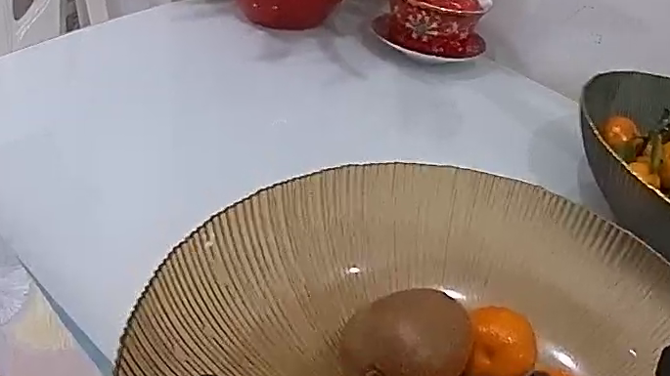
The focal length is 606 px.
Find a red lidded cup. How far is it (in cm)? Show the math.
Position in the image: (434, 13)
Edge pixels: (387, 1), (482, 17)
Apparent size = sqrt((482 - 387)^2 + (17 - 1)^2) = 96 px
Physical size: about 9.2 cm
Distance from the camera = focal length * physical size / apparent size = 606 * 9.2 / 96 = 58.1 cm
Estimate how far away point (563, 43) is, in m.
0.581
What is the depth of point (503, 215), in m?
0.317
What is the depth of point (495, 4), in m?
0.607
